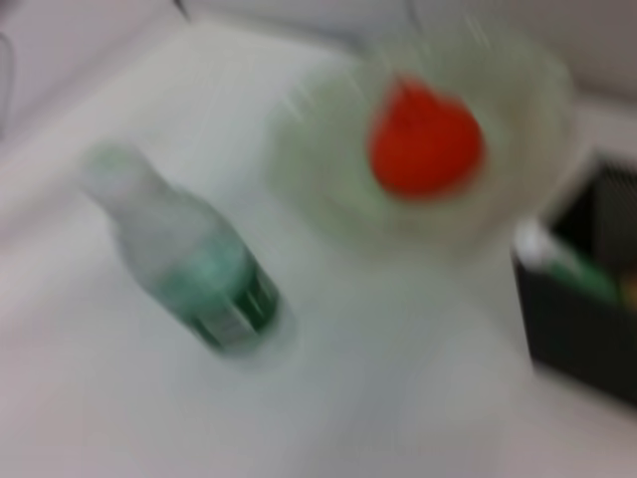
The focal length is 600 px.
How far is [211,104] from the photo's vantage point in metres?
0.709

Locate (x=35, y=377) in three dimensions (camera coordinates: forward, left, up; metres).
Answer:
(0.484, 0.230, -0.109)

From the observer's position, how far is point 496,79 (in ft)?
1.643

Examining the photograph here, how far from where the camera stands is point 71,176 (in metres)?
0.691

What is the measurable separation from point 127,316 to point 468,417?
29.2cm

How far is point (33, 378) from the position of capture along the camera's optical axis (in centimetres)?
48.4

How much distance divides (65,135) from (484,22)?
20.98 inches

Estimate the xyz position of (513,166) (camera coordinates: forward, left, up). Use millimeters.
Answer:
(452, -140, 55)

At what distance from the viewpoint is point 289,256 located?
0.475 meters

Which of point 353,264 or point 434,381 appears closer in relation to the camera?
point 434,381

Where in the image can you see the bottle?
(190, 268)

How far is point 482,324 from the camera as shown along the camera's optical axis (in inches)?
14.74

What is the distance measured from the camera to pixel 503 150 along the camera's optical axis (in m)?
0.468

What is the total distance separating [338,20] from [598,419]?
0.483 metres

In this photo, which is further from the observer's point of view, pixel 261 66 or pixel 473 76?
pixel 261 66

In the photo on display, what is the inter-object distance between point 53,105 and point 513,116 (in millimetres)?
609

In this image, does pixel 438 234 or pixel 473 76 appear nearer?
pixel 438 234

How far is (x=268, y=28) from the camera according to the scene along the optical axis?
762 mm
